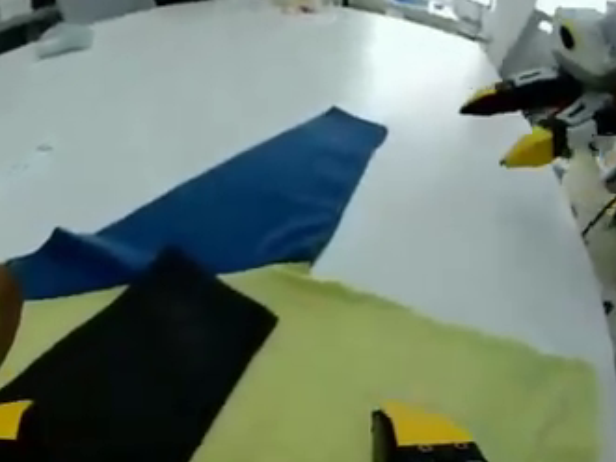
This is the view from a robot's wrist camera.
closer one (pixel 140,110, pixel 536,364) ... pixel 536,364
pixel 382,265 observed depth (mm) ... 293
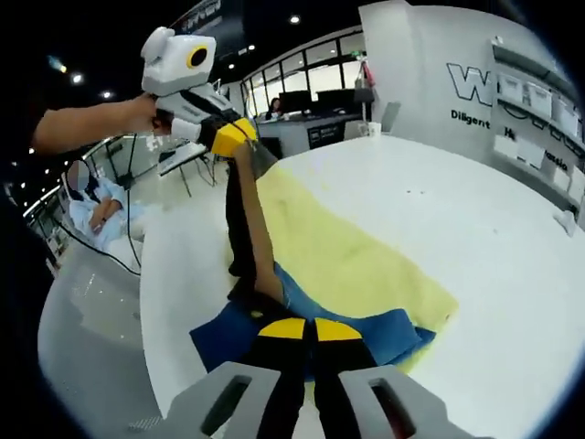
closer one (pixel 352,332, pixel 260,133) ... pixel 352,332
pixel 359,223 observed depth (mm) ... 330
